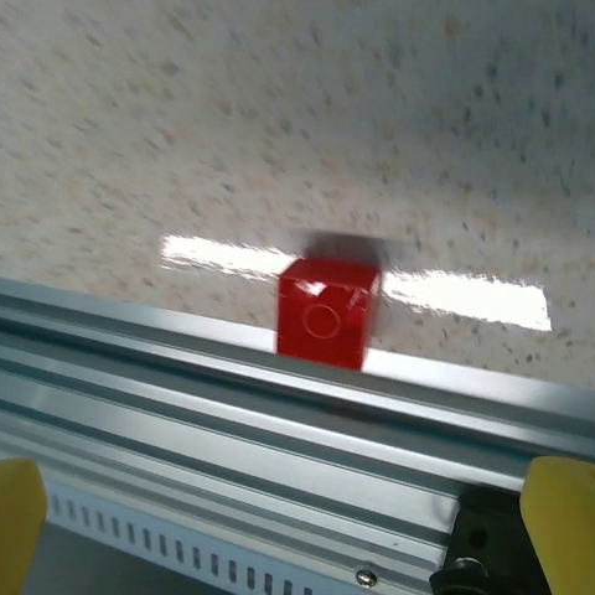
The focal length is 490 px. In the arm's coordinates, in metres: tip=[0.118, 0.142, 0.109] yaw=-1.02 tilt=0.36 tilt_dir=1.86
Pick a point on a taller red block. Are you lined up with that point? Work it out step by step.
Taller red block: at (326, 296)
Going straight down, the gripper lands at: (361, 326)
Error right in the image ≈ -0.012 m
Error up in the image ≈ 0.009 m
Image right, in the arm's axes = (cos(yaw), sin(yaw)) = (cos(-1.02), sin(-1.02)) = (0.523, -0.852)
Image up, in the arm's axes = (-sin(yaw), cos(yaw)) = (0.852, 0.523)
Move = error right × image right + error up × image up = -0.012 × (0.523, -0.852) + 0.009 × (0.852, 0.523) = (0.001, 0.015) m
New position = tip + move = (0.118, 0.142) + (0.001, 0.015) = (0.119, 0.157) m
Length of the move = √(0.001² + 0.015²) = 0.015 m
Lined up (within 0.02 m)? 0.015 < 0.02, so yes
